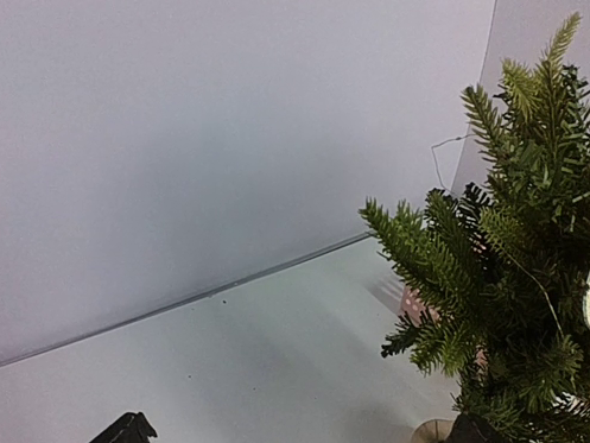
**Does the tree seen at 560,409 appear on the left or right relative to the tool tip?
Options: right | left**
right

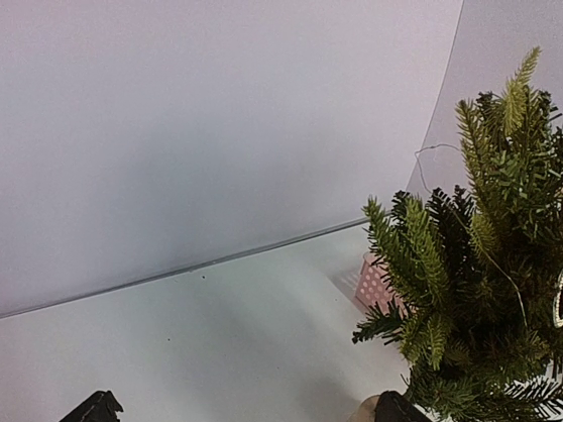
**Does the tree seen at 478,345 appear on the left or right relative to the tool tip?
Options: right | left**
right

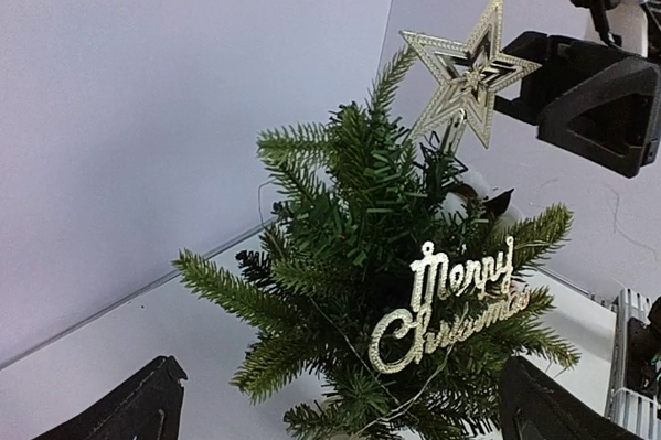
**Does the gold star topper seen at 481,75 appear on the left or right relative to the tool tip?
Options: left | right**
right

